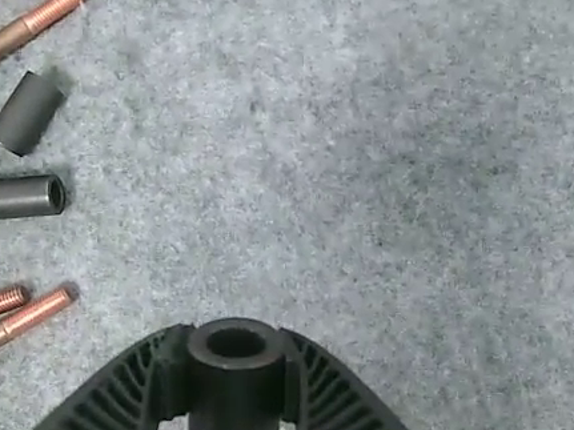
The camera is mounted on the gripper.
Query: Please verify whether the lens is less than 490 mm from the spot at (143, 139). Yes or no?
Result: Yes.
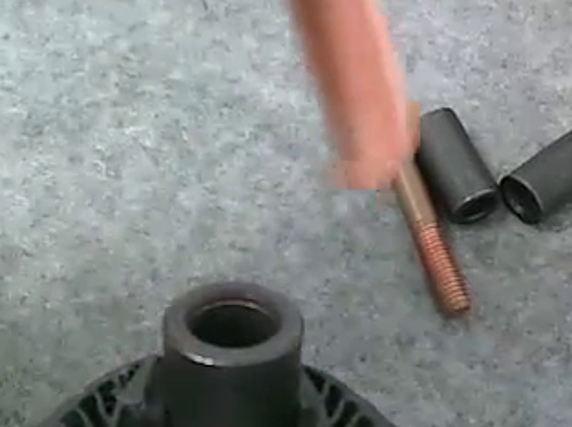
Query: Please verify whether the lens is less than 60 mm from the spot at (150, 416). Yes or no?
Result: No.
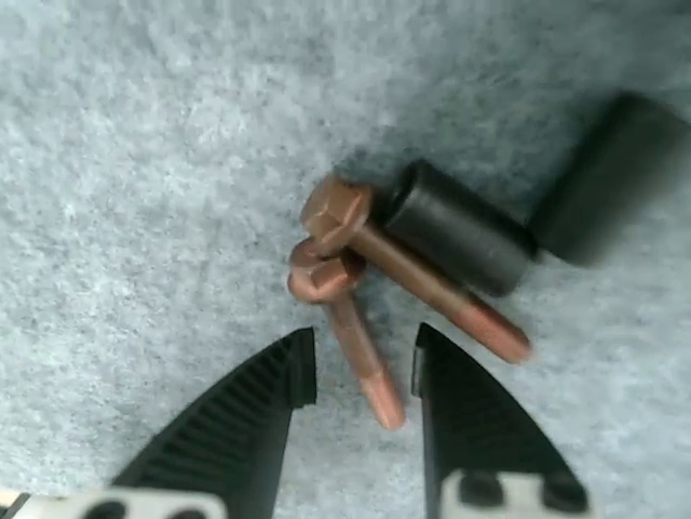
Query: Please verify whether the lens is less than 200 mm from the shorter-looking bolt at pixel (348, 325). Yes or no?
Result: Yes.
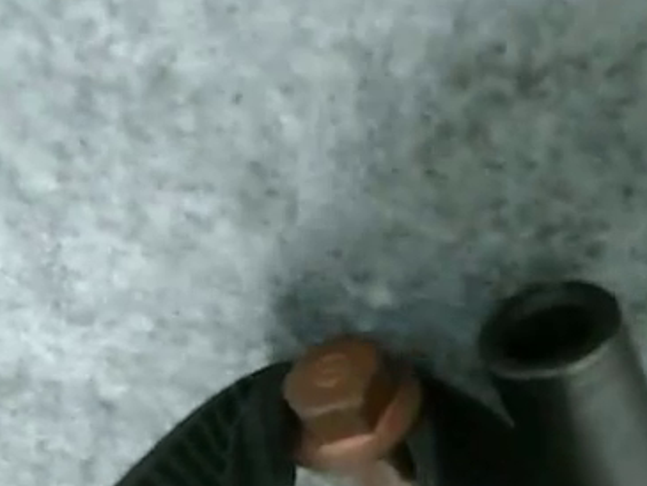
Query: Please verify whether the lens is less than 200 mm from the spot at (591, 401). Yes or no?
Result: Yes.
